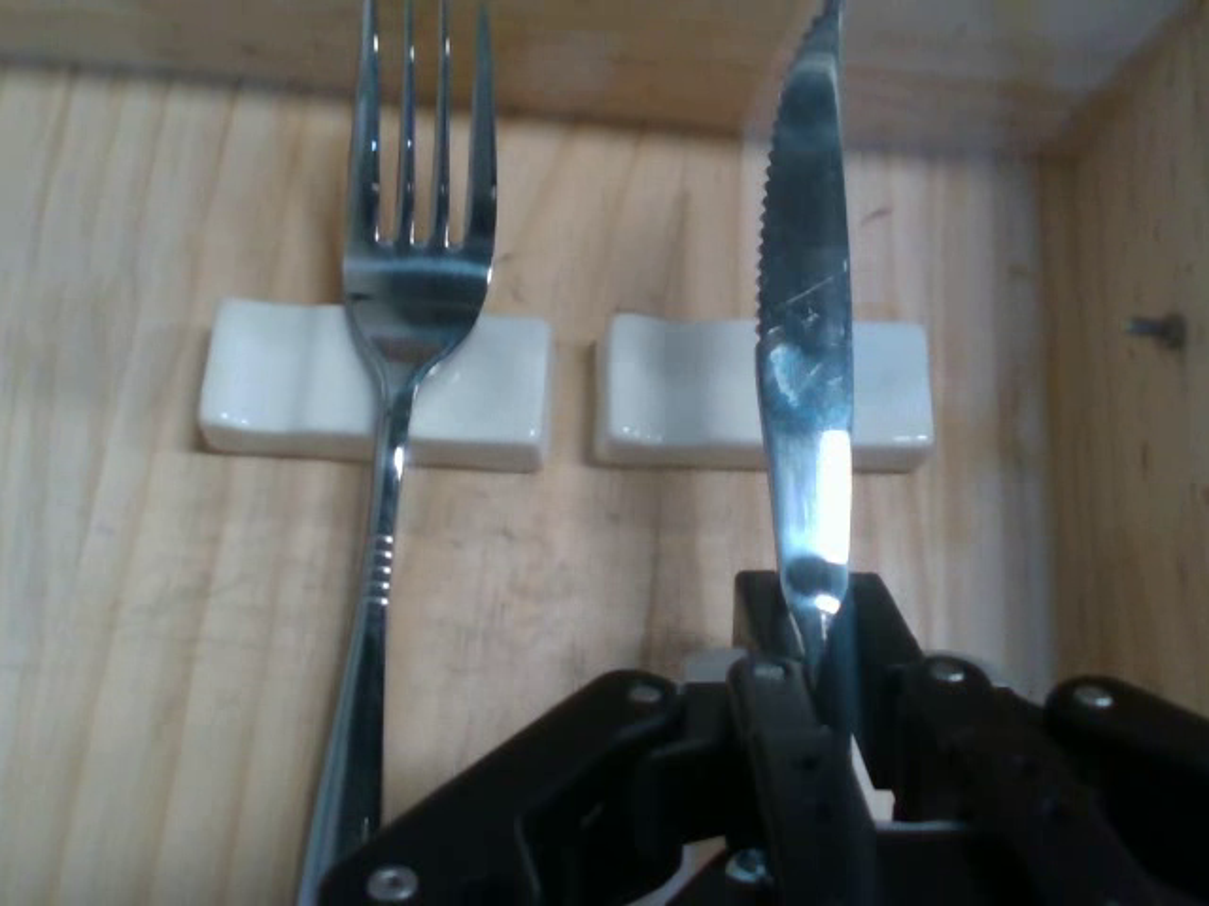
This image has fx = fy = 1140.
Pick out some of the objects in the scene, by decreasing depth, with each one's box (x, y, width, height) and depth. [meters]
silver fork: [298, 0, 199, 906], 0.251 m
metal screw: [1126, 313, 60, 36], 0.239 m
metal screw: [929, 659, 36, 26], 0.141 m
metal screw: [752, 663, 34, 18], 0.140 m
metal screw: [629, 681, 34, 25], 0.137 m
metal screw: [1073, 683, 42, 27], 0.137 m
metal screw: [725, 847, 48, 40], 0.105 m

